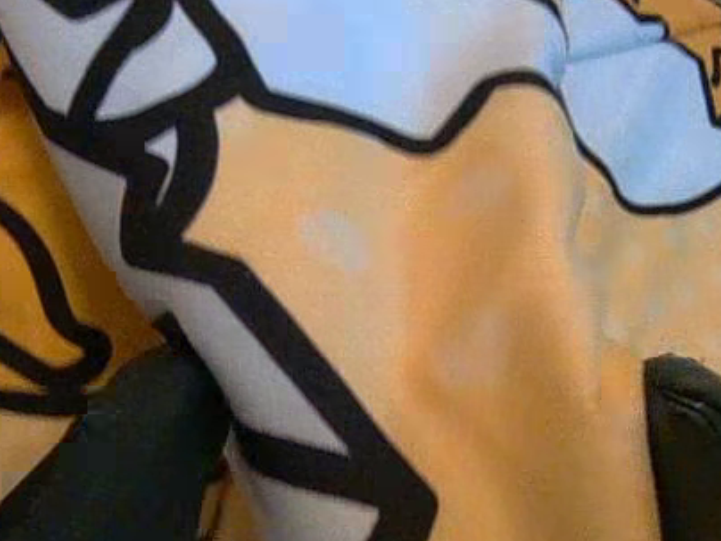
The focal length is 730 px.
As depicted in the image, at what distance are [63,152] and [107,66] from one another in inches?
0.55

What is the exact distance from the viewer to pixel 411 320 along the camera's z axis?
0.317 ft

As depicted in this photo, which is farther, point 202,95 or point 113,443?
point 202,95

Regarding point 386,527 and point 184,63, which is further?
point 184,63

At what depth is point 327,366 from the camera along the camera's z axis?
9.0 cm

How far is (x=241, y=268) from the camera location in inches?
3.68

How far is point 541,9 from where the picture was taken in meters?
0.133

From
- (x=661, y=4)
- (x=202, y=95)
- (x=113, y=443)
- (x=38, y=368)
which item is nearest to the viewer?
(x=113, y=443)

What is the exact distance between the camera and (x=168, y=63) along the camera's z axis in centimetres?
10.6

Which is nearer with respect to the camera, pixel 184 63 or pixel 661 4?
pixel 184 63

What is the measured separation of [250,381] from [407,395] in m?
0.020

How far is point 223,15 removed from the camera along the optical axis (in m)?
0.110

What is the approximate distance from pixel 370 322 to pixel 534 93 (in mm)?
51

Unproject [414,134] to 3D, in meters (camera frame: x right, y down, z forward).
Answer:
(0.008, -0.020, 0.113)

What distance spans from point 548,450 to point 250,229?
1.84 inches

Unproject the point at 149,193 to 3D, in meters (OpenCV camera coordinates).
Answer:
(-0.028, -0.010, 0.099)

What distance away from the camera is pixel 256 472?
0.291 ft

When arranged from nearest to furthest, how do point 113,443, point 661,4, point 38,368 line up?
point 113,443 → point 38,368 → point 661,4

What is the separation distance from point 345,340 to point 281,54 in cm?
4.6

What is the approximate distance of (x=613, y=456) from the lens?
0.083 m

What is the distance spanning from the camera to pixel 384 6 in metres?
0.123

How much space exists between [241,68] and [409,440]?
58 millimetres

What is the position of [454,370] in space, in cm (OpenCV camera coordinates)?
(1.2, 1.3, 9.3)
